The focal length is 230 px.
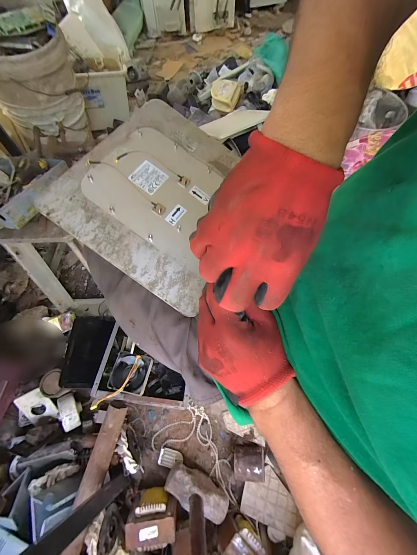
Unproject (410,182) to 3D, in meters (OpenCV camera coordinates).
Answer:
(0.150, -0.071, 0.170)

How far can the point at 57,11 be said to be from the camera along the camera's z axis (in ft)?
4.386

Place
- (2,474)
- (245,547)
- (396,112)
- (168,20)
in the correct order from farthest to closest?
(168,20) > (396,112) > (2,474) > (245,547)

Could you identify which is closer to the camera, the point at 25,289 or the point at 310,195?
the point at 310,195

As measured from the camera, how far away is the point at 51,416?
651 millimetres

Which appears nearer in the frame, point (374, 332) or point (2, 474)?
point (374, 332)

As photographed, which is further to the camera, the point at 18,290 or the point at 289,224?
the point at 18,290

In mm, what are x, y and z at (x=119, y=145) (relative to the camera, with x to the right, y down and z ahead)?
(-155, -231, 397)

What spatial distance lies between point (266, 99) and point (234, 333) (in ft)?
4.422

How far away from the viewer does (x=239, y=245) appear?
170 millimetres

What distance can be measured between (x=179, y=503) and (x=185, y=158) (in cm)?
77.0

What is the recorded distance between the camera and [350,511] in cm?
18.2

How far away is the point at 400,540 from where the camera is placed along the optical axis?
6.71 inches

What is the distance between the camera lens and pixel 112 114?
1.185 metres

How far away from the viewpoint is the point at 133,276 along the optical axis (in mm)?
347

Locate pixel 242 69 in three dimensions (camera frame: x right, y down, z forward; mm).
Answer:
(175, -1068, 1167)

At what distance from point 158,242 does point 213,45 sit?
2060 millimetres

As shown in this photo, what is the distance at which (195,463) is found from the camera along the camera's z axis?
2.066 feet

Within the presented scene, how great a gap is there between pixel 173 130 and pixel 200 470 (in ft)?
2.707

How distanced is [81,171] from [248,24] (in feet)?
7.954

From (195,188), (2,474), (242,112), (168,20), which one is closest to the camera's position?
(195,188)

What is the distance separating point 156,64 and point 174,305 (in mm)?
1906

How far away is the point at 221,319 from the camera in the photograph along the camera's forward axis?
212 millimetres
